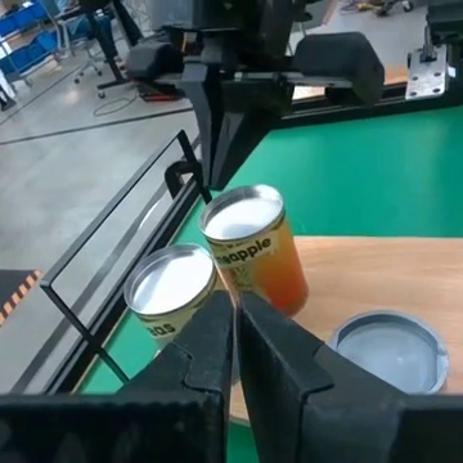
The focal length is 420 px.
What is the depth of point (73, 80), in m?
5.478
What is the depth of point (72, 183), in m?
3.156
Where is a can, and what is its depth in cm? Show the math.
Location: (245, 224)
Edge pixels: (216, 265), (293, 243)
Size in pixels = √((293 - 216)² + (265 - 243)²) = 80 px
Physical size ≈ 5.6 cm
Depth = focal length × physical size / size in pixels = 420 × 5.6 / 80 = 29.4 cm
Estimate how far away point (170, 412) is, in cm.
3.5
